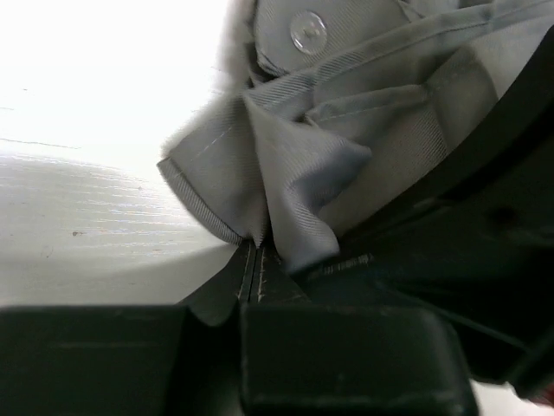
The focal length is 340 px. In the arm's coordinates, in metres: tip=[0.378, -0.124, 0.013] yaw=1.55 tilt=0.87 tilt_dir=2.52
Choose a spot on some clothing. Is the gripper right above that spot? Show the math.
Clothing: at (294, 165)
Going straight down, the gripper lands at: (258, 249)
Error right in the image ≈ 0.002 m
Error up in the image ≈ 0.038 m
Image right, in the arm's axes = (cos(yaw), sin(yaw)) = (cos(1.55), sin(1.55)) = (0.021, 1.000)
Image up, in the arm's axes = (-sin(yaw), cos(yaw)) = (-1.000, 0.021)
Move = error right × image right + error up × image up = 0.002 × (0.021, 1.000) + 0.038 × (-1.000, 0.021) = (-0.038, 0.003) m
New position = tip + move = (0.378, -0.124) + (-0.038, 0.003) = (0.340, -0.121) m
Distance to move = √((-0.038)² + 0.003²) = 0.038 m
Lined up (within 0.02 m)? 0.038 ≥ 0.02, so no
